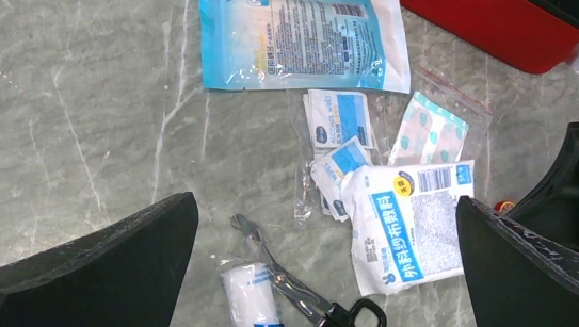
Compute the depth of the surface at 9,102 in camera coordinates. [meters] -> Relative to the camera, the surface at 9,102 sits at a depth of 0.314 meters.
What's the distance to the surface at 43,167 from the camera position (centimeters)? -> From the viewpoint of this photo, the surface at 43,167 is 31.1 centimeters away.
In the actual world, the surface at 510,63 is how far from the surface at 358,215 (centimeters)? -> The vector from the surface at 510,63 to the surface at 358,215 has a length of 23.9 centimeters.
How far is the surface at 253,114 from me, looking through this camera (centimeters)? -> The camera is separated from the surface at 253,114 by 35.9 centimeters.
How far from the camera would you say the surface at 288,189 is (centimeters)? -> The surface at 288,189 appears at a camera distance of 35.4 centimeters.
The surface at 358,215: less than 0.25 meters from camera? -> no
